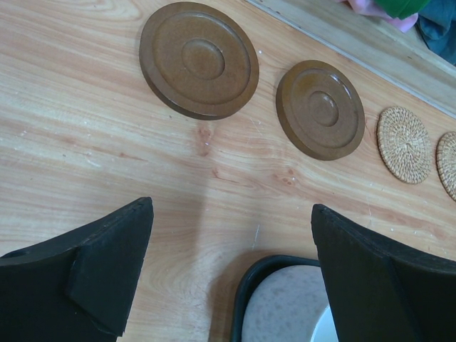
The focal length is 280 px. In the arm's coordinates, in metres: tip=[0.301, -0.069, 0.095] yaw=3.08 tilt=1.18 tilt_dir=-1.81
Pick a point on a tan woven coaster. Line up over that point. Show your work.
Tan woven coaster: at (404, 142)
Spot straight below the gripper: (190, 221)
Offset right in the picture ≈ 0.259 m
Offset up in the picture ≈ 0.111 m
Picture right, in the arm's axes = (cos(yaw), sin(yaw)) = (cos(3.08), sin(3.08)) = (-0.998, 0.062)
Picture up, in the arm's axes = (-sin(yaw), cos(yaw)) = (-0.062, -0.998)
Move = offset right × picture right + offset up × picture up = 0.259 × (-0.998, 0.062) + 0.111 × (-0.062, -0.998) = (-0.265, -0.095) m
Target = tip + move = (0.301, -0.069) + (-0.265, -0.095) = (0.036, -0.164) m
Length of the move = √((-0.265)² + (-0.095)²) = 0.282 m
Lined up to begin with (within 0.02 m)? 0.282 ≥ 0.02, so no
